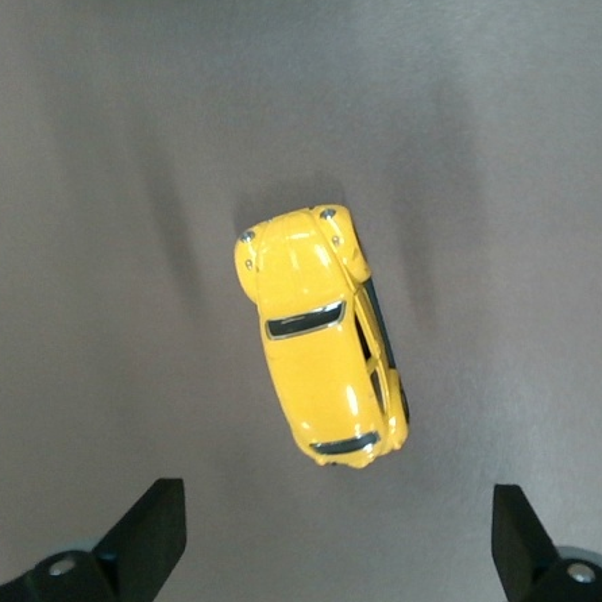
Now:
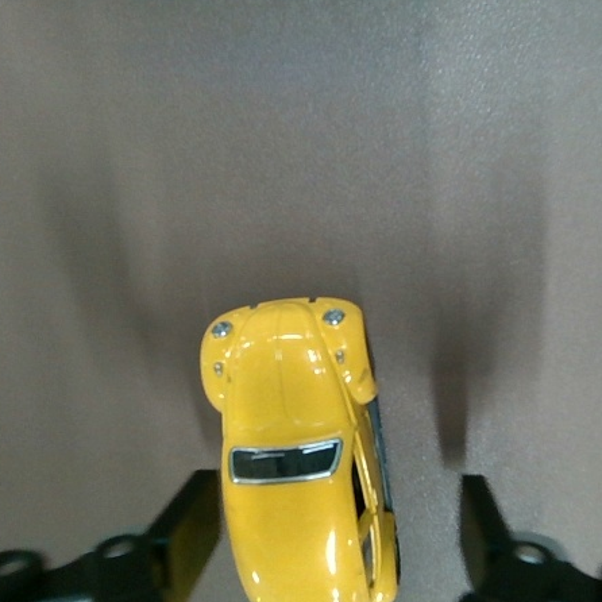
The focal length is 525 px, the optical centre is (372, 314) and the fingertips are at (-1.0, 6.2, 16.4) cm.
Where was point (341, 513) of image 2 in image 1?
[351, 352]
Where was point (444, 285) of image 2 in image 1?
[408, 186]
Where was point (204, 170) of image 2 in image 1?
[218, 124]
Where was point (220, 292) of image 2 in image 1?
[242, 216]
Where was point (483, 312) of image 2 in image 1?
[441, 202]
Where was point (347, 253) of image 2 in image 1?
[332, 171]
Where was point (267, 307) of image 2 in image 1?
[279, 217]
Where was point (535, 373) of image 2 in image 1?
[488, 244]
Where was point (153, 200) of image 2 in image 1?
[184, 153]
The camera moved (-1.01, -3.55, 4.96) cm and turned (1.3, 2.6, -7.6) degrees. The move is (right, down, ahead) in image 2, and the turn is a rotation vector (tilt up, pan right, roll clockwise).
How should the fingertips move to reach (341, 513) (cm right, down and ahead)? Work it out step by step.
Match in image 1: (351, 352)
Lens distortion: small
With the camera's turn undone = (351, 352) rotated by (-1.3, -2.6, 7.6) degrees = (321, 359)
Shift in y = 359 - 513 = -154 px
Pixels from centre = 359 - 314 = 45 px
Depth = (focal length * move down - pixels from centre * move ahead) / shift = (525 * (-3.55) - 45 * 4.96) / (-154) = (-1863.75 - 223.2) / (-154) = -2086.95 / (-154) = 13.6 cm
Right of the camera = (x - centre x) * depth / focal length = (341 - 372) * 13.6 / 525 = -0.8 cm
Down from the camera = (y - centre y) * depth / focal length = (513 - 314) * 13.6 / 525 = 5.2 cm
From the fingertips = (right, down, depth) - fingertips = (-0.8, 5.2, 13.6) - (-1.0, 6.2, 16.4) = (0.2, -1.0, -2.8) cm
Between the fingers? maybe
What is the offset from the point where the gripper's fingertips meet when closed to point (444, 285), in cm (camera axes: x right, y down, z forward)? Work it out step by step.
Match in image 1: (408, 186)
Lens distortion: small
With the camera's turn undone = (408, 186) rotated by (-1.3, -2.6, 7.6) degrees = (400, 203)
Shift in y = 203 - 285 = -82 px
Pixels from centre = 203 - 314 = -111 px
Depth = (focal length * move down - pixels from centre * move ahead) / shift = (525 * (-3.55) - (-111) * 4.96) / (-82) = (-1863.75 - (-550.56)) / (-82) = -1313.19 / (-82) = 16.0 cm
Right of the camera = (x - centre x) * depth / focal length = (444 - 372) * 16.0 / 525 = 2.2 cm
Down from the camera = (y - centre y) * depth / focal length = (285 - 314) * 16.0 / 525 = -0.9 cm
From the fingertips = (right, down, depth) - fingertips = (2.2, -0.9, 16.0) - (-1.0, 6.2, 16.4) = (3.2, -7.1, -0.4) cm
Between the fingers? no
